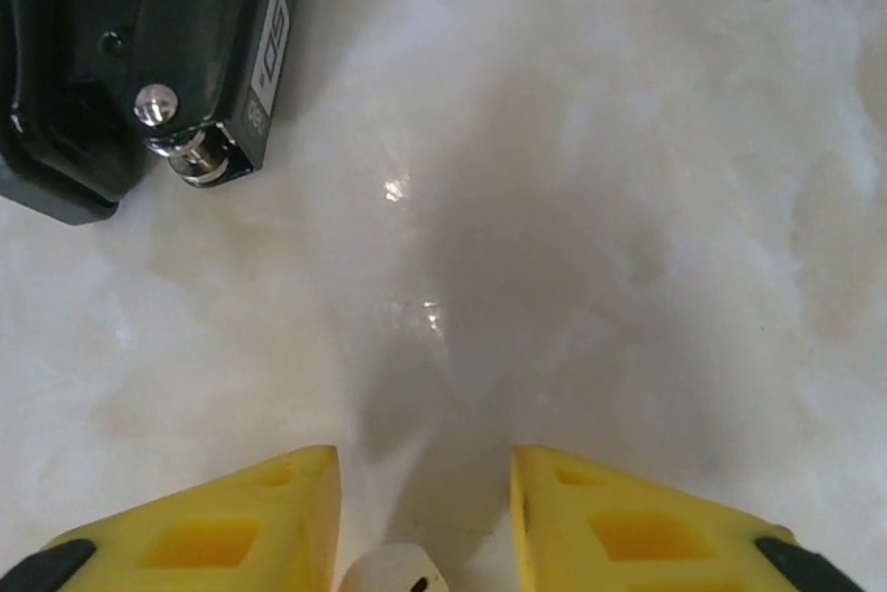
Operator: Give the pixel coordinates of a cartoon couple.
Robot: cartoon couple not found
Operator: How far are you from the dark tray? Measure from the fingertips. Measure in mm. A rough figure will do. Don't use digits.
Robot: not in view
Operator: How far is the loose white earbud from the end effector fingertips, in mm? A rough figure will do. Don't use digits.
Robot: sixteen millimetres
